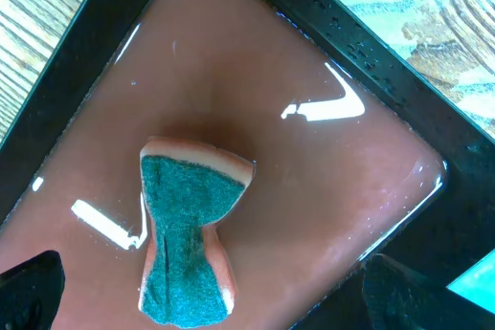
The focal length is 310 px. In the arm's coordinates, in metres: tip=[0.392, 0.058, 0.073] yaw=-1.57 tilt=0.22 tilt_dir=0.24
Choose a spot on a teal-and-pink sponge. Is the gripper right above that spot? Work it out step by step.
Teal-and-pink sponge: at (186, 235)
Spot straight below the gripper: (218, 206)
Gap right in the picture: about -0.015 m
Gap up in the picture: about -0.017 m
Picture right, in the arm's axes = (cos(yaw), sin(yaw)) = (cos(-1.57), sin(-1.57)) = (0.001, -1.000)
Picture up, in the arm's axes = (-sin(yaw), cos(yaw)) = (1.000, 0.001)
Move = gap right * picture right + gap up * picture up = -0.015 * (0.001, -1.000) + (-0.017) * (1.000, 0.001) = (-0.017, 0.015) m
New position = tip + move = (0.392, 0.058) + (-0.017, 0.015) = (0.375, 0.073) m
Length of the move = sqrt((-0.017)^2 + 0.015^2) = 0.023 m
Lined up (within 0.02 m)? 0.023 >= 0.02, so no
